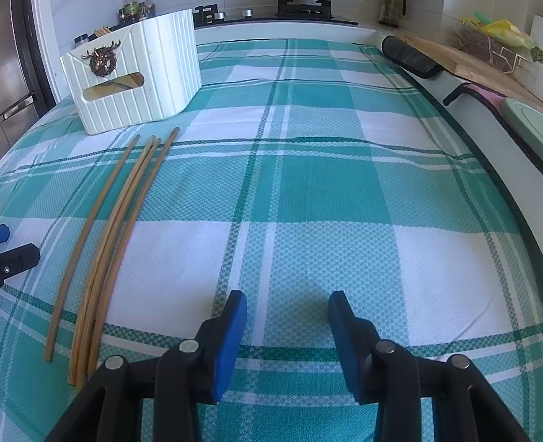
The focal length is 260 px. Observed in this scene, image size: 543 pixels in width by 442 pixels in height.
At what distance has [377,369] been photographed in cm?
6.5

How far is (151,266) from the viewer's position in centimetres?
14.0

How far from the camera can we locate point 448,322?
105 millimetres

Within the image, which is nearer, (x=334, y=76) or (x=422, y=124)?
(x=422, y=124)

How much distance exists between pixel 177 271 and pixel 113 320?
0.049 m

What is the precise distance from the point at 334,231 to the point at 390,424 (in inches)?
4.59

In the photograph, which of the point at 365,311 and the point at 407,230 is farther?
the point at 407,230

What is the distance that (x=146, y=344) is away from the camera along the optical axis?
109 millimetres

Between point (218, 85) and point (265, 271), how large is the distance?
305 mm

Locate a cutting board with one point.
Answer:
(471, 61)

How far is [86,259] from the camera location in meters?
0.143

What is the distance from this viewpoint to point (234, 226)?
0.157 m

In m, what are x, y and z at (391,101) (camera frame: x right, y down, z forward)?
(0.150, -0.154, 0.278)

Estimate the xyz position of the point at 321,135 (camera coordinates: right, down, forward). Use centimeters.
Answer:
(4.4, -7.7, 22.1)

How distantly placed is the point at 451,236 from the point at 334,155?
4.34 inches

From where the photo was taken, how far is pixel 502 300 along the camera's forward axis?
105mm

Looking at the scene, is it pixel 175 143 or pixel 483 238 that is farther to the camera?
pixel 175 143

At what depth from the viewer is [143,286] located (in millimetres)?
131
